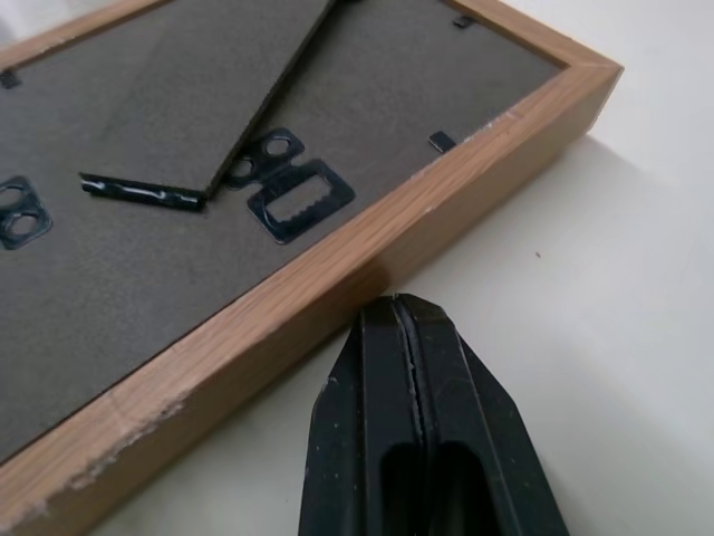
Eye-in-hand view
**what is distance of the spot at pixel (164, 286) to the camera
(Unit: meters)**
0.084

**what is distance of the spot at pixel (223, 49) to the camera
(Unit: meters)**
0.120

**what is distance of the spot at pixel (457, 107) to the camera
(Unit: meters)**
0.108

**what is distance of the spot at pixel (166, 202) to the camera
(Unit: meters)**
0.096

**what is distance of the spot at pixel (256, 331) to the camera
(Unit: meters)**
0.076

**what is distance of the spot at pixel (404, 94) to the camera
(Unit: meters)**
0.112

